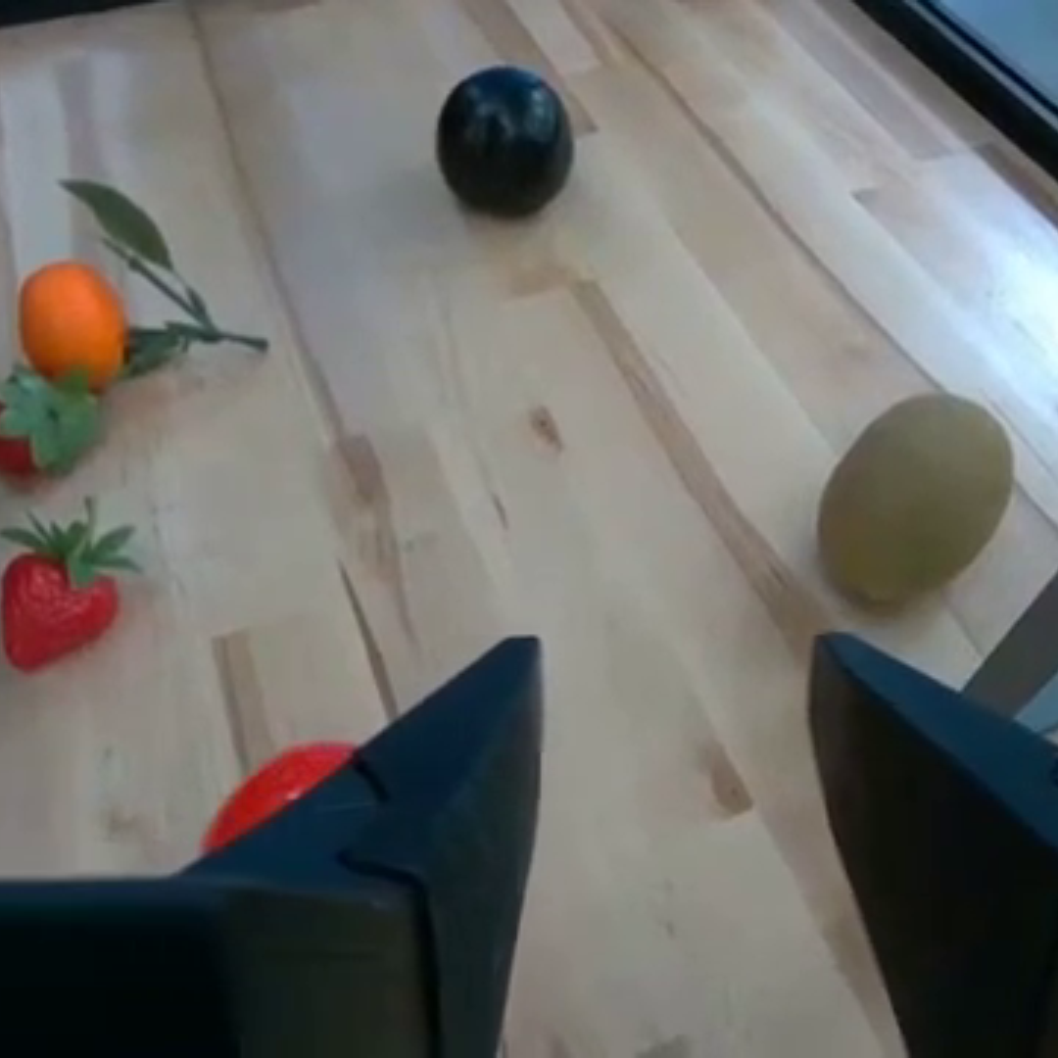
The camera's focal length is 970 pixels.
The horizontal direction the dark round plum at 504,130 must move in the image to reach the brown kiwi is right.
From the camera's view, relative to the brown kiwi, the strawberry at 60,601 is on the left.
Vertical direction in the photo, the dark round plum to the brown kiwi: down.
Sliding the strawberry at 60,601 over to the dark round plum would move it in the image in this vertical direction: up.
